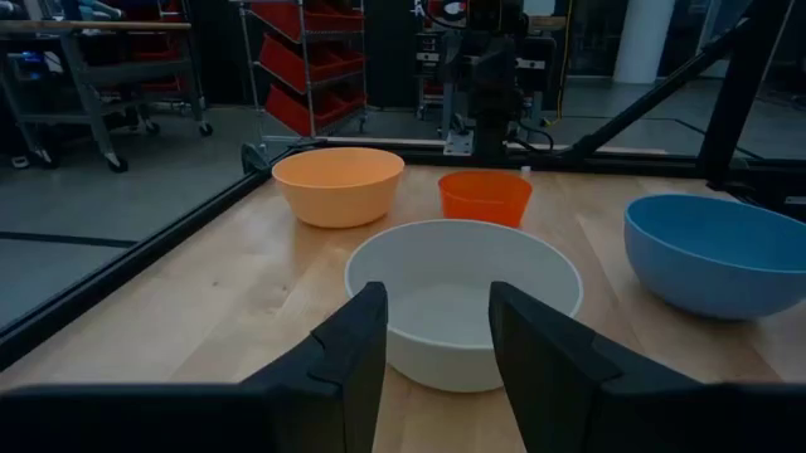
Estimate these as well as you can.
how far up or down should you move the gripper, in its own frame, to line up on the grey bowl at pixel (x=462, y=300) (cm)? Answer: Down 12.7 cm
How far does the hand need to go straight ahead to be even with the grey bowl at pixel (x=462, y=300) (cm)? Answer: About 22.4 cm
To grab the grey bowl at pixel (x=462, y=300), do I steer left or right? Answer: Right
